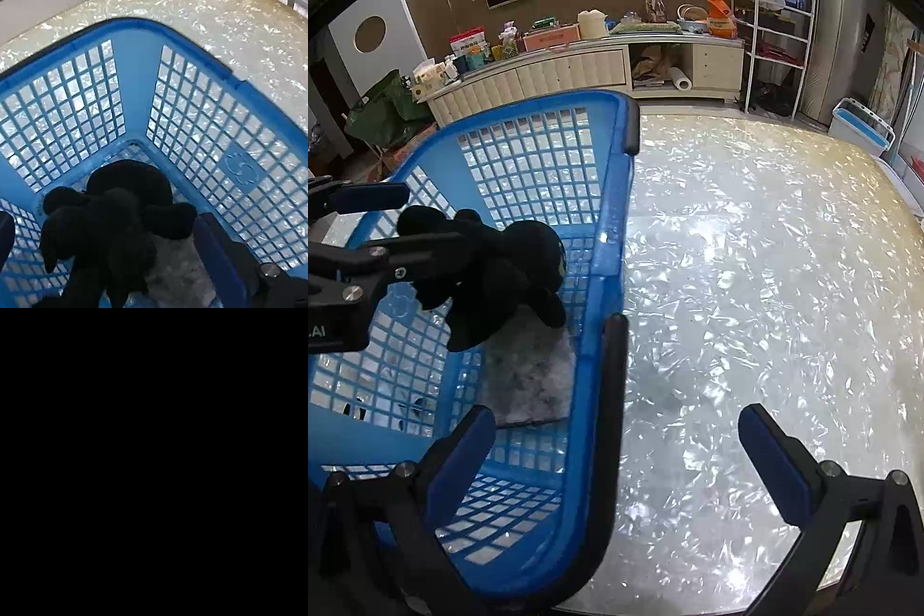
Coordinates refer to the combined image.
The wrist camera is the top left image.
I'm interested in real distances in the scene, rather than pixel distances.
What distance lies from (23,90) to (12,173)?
0.223 feet

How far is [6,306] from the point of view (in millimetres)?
91

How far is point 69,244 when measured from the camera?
10.9 centimetres

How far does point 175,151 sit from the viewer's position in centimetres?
25.4

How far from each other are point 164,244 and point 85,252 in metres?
0.118

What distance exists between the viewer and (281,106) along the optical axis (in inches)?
12.97

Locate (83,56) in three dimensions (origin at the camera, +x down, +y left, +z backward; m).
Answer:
(-0.071, 0.050, -0.182)

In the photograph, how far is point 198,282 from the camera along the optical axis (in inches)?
8.26

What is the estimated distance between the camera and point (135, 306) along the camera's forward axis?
0.199 m

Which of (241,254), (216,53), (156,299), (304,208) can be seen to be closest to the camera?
(241,254)

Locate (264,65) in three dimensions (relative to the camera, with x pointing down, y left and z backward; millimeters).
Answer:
(-127, -171, -365)

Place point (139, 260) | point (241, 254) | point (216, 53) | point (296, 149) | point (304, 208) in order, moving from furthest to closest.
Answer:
point (216, 53), point (304, 208), point (296, 149), point (139, 260), point (241, 254)

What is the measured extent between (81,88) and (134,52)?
5.0 cm

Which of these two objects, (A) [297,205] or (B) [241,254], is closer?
(B) [241,254]

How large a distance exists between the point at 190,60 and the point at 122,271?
0.452 ft

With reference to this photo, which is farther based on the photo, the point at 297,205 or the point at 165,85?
the point at 165,85

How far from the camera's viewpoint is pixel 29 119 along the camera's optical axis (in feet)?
0.591

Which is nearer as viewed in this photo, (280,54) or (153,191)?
(153,191)

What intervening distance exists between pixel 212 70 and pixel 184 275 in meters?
0.162

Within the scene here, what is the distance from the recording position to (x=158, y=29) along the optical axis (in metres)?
0.182

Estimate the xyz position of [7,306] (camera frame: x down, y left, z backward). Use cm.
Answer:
(6.9, 6.1, -9.2)

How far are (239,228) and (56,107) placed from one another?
0.187 metres

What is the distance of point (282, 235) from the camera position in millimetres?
181
